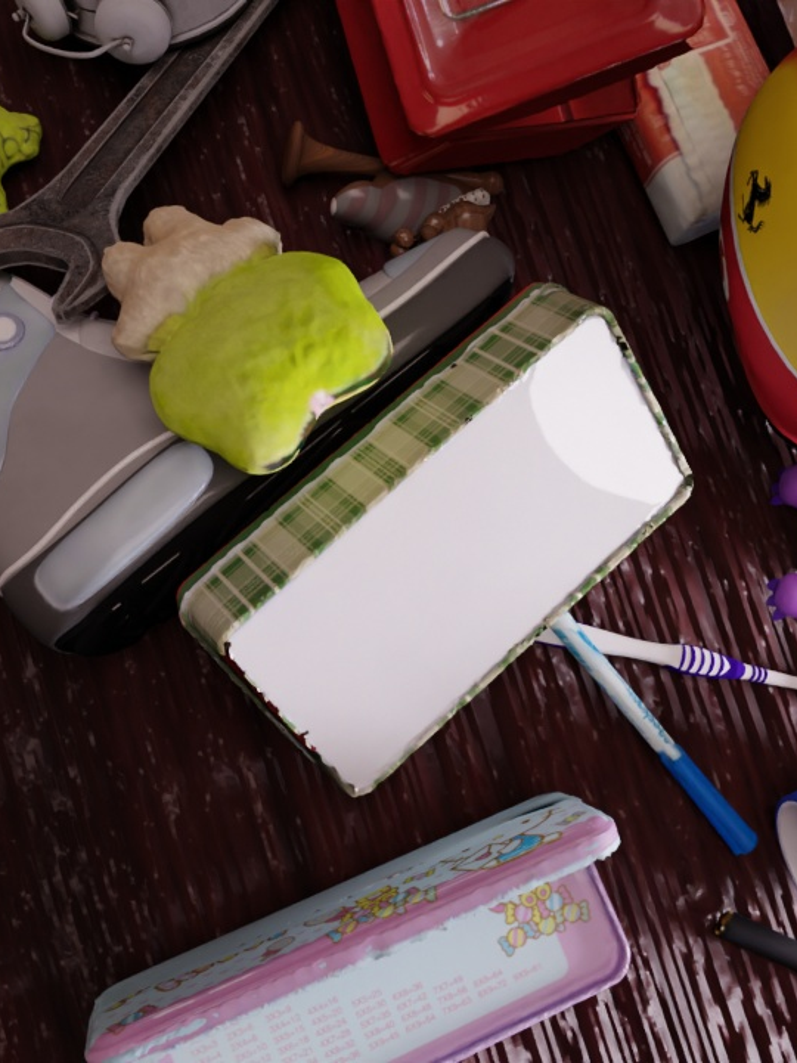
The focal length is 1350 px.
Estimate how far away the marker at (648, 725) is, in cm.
59.5
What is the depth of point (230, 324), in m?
0.48
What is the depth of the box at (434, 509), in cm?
55.3
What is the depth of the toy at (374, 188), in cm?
61.3
